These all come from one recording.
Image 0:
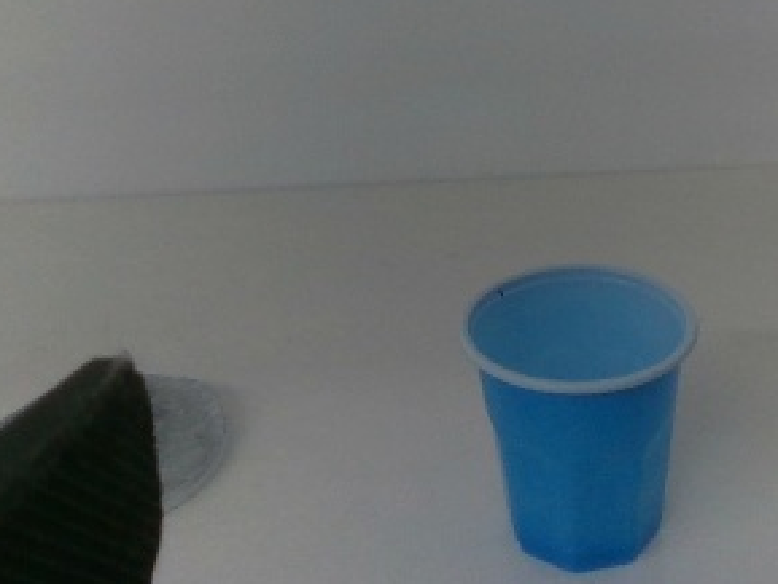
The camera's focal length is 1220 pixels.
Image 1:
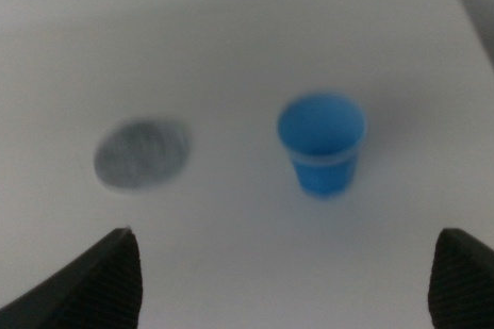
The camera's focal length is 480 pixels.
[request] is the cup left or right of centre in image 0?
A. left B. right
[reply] B
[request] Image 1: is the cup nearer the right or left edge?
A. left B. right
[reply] B
